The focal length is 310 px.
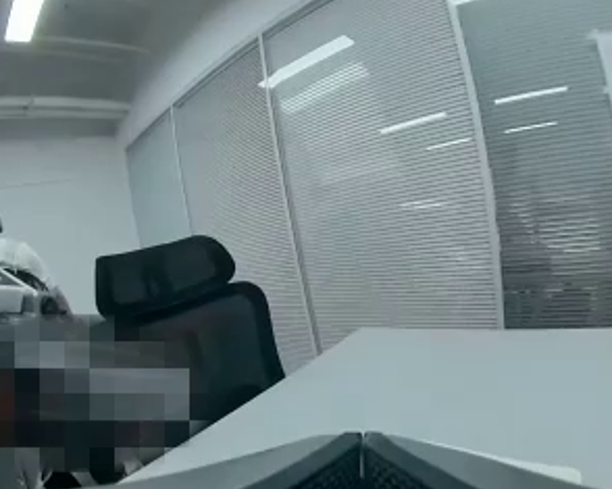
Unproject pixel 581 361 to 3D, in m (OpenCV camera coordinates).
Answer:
(0.548, 0.225, 0.456)

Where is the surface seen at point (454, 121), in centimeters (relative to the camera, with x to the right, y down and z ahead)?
(59.0, -52.3, 118.1)

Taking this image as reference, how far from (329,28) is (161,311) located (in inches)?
61.59

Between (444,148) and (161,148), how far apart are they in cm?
237.8

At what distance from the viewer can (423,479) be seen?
6.5 centimetres

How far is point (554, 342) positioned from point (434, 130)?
0.984 m

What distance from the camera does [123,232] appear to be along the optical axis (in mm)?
3148

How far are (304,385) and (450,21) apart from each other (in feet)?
4.871

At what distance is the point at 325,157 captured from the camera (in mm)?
1611

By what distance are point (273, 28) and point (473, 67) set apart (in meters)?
1.206

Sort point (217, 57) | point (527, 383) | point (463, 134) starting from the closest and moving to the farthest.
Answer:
point (527, 383), point (463, 134), point (217, 57)

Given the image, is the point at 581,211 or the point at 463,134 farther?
the point at 463,134

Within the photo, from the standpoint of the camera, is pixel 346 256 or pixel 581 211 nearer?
pixel 581 211

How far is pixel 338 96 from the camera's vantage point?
1.527 metres

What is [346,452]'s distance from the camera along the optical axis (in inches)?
3.48

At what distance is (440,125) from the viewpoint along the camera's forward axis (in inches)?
48.08

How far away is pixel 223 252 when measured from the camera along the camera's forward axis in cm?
83.0

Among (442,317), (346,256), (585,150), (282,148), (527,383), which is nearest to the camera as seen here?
(527,383)

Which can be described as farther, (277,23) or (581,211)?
(277,23)

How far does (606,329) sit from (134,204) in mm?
3692

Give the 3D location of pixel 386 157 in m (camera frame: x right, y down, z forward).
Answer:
(0.354, -0.404, 1.397)

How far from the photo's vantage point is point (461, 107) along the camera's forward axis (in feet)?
3.795

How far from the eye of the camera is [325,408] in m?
0.561
